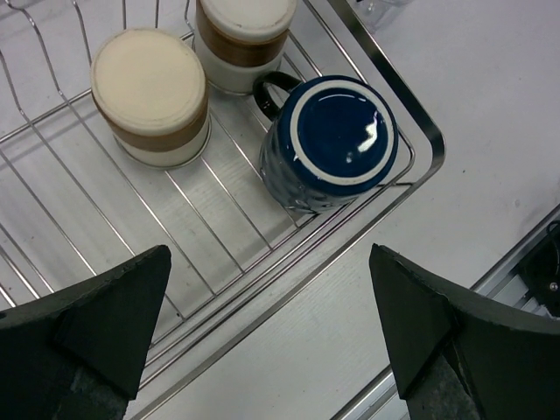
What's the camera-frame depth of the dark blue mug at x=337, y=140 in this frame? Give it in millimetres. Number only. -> 218
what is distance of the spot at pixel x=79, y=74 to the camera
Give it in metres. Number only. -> 0.290
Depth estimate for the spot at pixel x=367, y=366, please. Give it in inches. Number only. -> 12.6
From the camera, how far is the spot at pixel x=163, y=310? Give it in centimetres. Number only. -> 28.6
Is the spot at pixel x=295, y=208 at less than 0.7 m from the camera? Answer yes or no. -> yes
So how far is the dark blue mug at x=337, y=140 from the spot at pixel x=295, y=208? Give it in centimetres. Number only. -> 8.3
